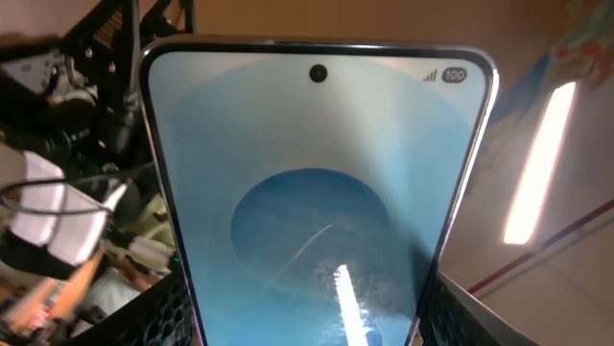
What's the 3D distance the surface at 337,325 to the surface at 553,149? Report lengths in inches. 83.4 inches
depth from camera for the surface at 110,164
Report lengths in inches. 15.0 inches
What's the camera's distance to the surface at 234,16? Report lengths in inches. 30.7 inches
What's the depth to the surface at 553,149? Report lengths in inches. 67.3 inches
Tell me how far into the scene the surface at 106,294 sits, measured from the camera. Report lengths in inches. 78.7 inches
